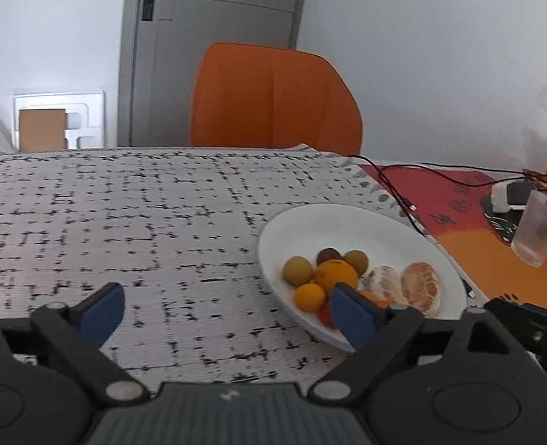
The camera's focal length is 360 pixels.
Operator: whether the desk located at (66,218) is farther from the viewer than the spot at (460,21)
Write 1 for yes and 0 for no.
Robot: 0
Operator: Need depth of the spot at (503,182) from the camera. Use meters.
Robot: 0.594 m
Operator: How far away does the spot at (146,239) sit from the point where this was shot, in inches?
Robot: 12.8 in
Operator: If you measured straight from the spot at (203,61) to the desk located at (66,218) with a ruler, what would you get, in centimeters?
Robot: 52.1 cm
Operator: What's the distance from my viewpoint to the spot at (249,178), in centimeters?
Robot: 47.7 cm
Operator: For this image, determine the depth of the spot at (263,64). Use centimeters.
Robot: 80.7 cm
